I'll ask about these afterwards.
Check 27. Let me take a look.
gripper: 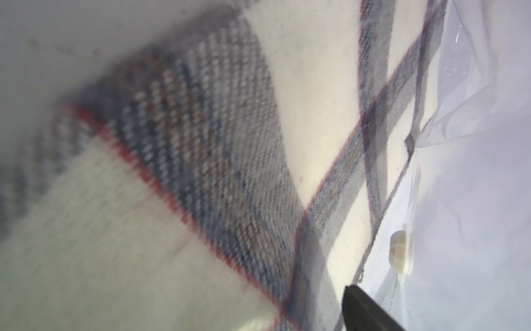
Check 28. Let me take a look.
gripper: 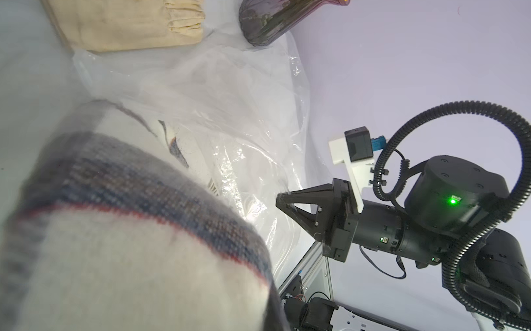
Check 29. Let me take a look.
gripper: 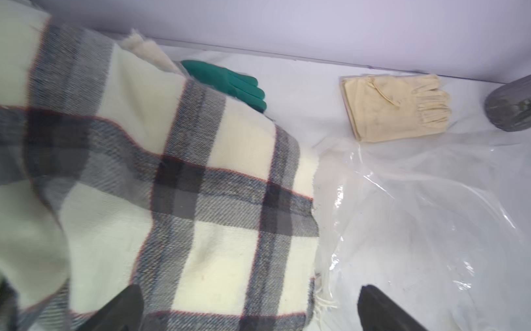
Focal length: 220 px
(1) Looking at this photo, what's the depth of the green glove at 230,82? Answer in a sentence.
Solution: Seen from the camera, the green glove at 230,82 lies at a depth of 16.1 in.
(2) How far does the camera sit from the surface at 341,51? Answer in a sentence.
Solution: From the viewpoint of this photo, the surface at 341,51 is 18.9 in away.
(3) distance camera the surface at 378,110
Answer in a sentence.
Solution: The camera depth at the surface at 378,110 is 18.4 in.
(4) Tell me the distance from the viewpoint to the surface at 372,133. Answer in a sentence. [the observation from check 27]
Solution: The z-distance from the camera to the surface at 372,133 is 7.3 in.
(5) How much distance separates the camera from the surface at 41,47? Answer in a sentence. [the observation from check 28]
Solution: The distance between the lens and the surface at 41,47 is 9.4 in.
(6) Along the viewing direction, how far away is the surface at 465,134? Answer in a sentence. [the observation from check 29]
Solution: The surface at 465,134 appears at a camera distance of 19.8 in.
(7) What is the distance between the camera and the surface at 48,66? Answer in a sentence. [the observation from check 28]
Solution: The surface at 48,66 appears at a camera distance of 9.5 in.
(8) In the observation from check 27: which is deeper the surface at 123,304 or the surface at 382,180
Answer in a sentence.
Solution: Seen from the camera, of the surface at 123,304 and the surface at 382,180 the further one is the surface at 382,180.
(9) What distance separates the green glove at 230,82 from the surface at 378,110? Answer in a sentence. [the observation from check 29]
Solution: The actual distance between the green glove at 230,82 and the surface at 378,110 is close to 12.1 in.
